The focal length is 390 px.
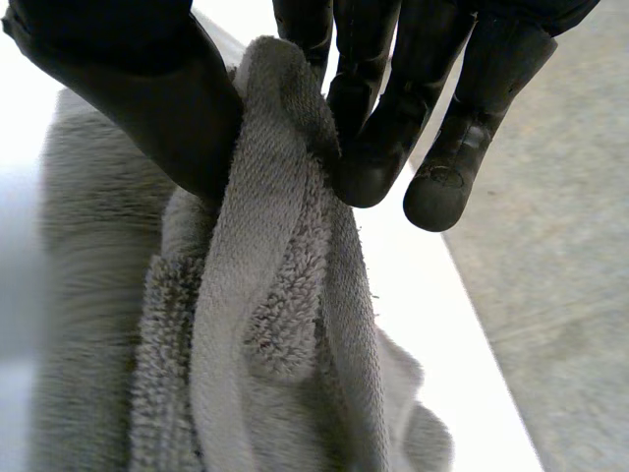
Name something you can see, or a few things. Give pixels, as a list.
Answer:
- grey terry towel (265,325)

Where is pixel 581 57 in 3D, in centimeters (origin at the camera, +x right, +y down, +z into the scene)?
(40.9, -26.5, 58.0)

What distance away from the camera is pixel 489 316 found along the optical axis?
589mm

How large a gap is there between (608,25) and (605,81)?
9.0 centimetres

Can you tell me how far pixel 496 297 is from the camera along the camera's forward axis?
58.8 cm

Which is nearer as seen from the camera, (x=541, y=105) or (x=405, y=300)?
(x=405, y=300)

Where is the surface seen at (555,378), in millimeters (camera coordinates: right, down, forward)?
(333, 198, 522)

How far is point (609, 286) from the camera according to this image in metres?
0.51

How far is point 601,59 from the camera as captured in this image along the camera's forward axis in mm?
563

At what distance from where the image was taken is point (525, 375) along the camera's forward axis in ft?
1.79

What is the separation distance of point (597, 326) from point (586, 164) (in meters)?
0.23

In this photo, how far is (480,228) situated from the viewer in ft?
2.05

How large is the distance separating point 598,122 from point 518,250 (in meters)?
0.21

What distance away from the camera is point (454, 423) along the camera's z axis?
1.304ft

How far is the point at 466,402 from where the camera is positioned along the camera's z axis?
43.5cm

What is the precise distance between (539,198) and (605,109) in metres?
0.15
